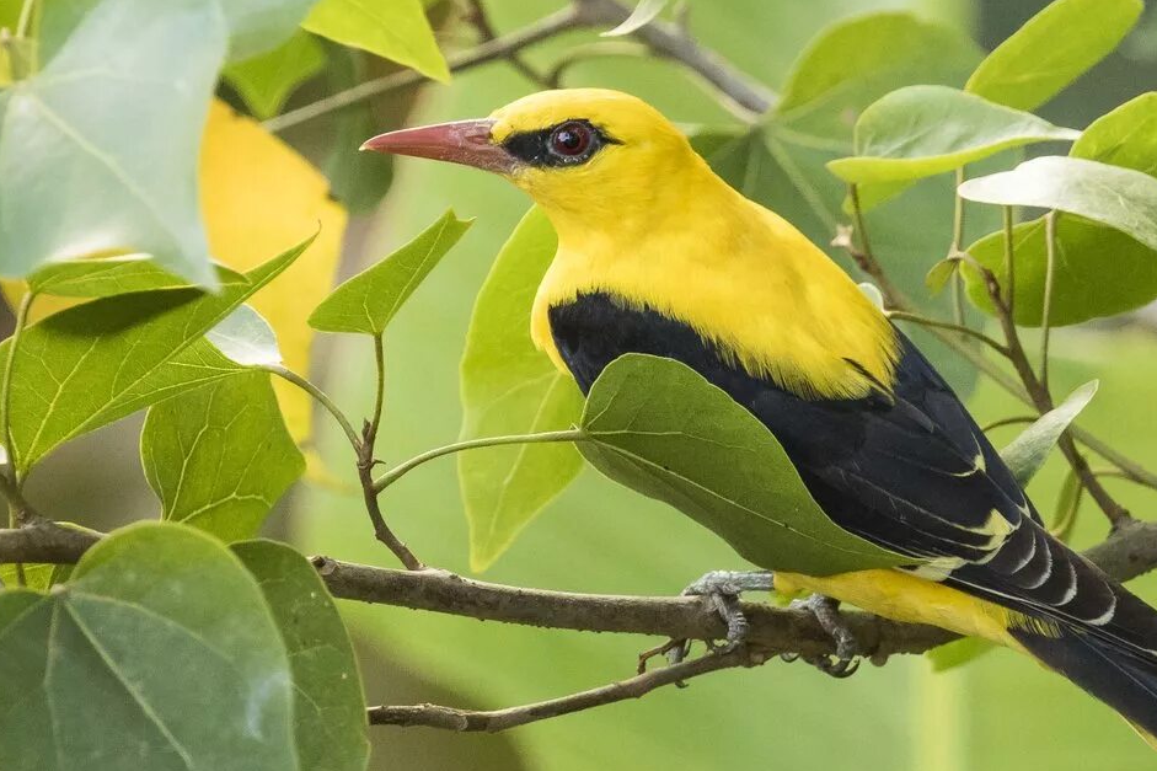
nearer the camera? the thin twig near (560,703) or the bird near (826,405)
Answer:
The thin twig
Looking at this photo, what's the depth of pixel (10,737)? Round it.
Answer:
~28 cm
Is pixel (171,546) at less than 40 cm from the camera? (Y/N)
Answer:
Y
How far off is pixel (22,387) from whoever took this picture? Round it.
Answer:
~32 cm
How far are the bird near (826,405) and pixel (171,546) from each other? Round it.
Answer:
~18 cm
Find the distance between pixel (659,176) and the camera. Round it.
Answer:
~48 cm
